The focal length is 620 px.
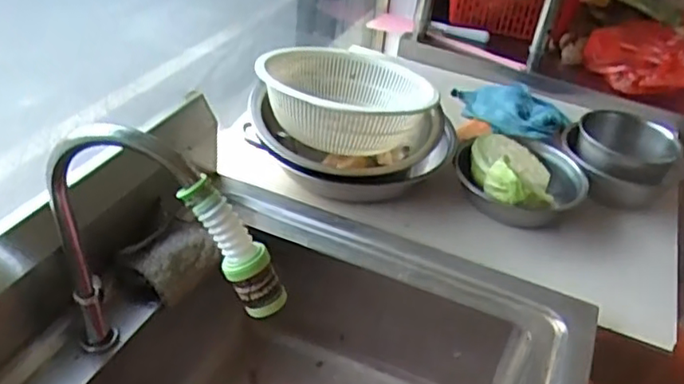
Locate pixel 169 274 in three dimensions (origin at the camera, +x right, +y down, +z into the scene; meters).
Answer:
(-0.203, 0.097, 0.732)

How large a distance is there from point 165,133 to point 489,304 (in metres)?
0.483

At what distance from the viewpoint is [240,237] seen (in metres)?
0.536

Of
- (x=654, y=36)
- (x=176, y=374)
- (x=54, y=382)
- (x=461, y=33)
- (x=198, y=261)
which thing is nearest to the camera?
(x=54, y=382)

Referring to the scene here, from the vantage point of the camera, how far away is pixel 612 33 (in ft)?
3.889

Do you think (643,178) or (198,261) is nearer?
(198,261)

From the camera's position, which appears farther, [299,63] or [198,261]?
[299,63]

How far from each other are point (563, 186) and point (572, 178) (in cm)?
2.1

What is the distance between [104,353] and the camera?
0.666 metres

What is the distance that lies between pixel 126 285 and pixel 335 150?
1.131 ft

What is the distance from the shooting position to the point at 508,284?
2.570 ft

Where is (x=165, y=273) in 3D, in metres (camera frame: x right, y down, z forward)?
(-0.207, 0.096, 0.729)

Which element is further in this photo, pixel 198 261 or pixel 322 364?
pixel 322 364

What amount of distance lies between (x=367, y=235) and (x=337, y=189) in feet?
0.271

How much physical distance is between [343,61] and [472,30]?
1.359 ft

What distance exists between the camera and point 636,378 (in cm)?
132.6

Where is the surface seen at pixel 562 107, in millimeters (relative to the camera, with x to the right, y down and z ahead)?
(409, -156, 1154)

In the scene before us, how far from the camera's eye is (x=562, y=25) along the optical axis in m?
1.259

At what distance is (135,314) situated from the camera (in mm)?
730

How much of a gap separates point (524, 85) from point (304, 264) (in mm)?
645

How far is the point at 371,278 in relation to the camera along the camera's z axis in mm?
783

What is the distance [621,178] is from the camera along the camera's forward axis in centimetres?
91.6

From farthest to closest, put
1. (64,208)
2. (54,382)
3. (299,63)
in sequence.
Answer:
(299,63) → (54,382) → (64,208)
